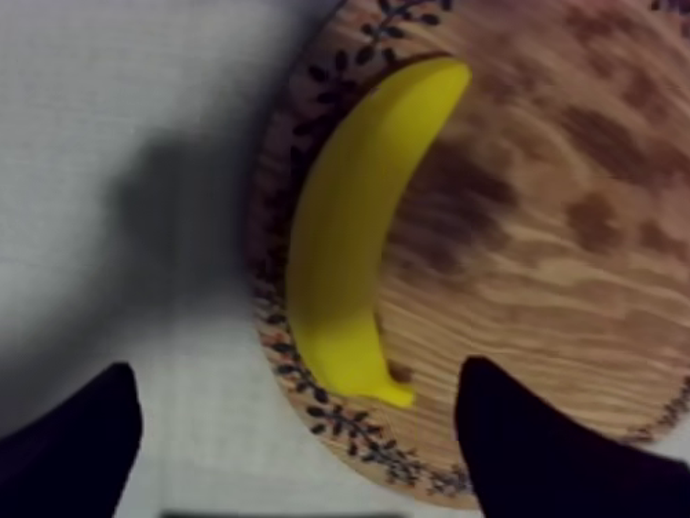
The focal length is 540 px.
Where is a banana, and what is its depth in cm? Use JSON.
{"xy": [373, 152], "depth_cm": 17.9}
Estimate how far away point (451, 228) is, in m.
0.224
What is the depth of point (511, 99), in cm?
20.8
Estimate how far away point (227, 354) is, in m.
0.236
